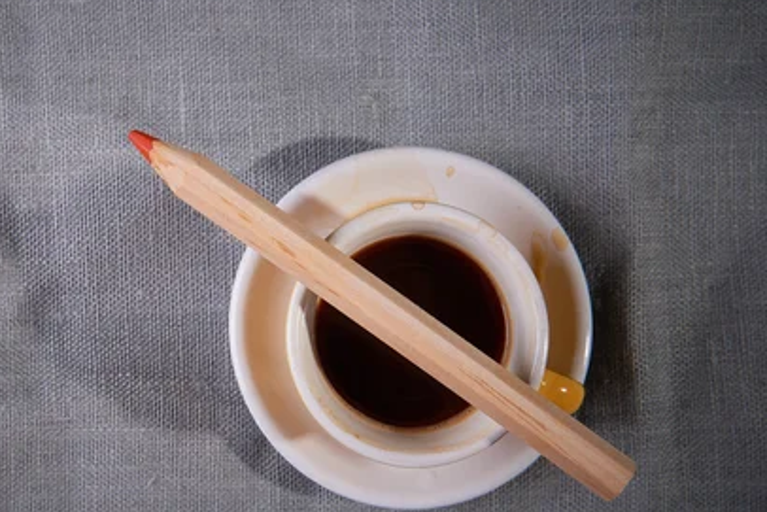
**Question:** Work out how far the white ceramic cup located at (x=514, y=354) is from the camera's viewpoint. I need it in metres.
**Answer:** 0.385m

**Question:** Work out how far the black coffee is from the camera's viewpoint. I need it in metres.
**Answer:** 0.406m

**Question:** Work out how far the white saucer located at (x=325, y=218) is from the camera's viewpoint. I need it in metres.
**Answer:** 0.398m

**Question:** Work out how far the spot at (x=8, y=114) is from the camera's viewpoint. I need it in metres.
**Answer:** 0.421m

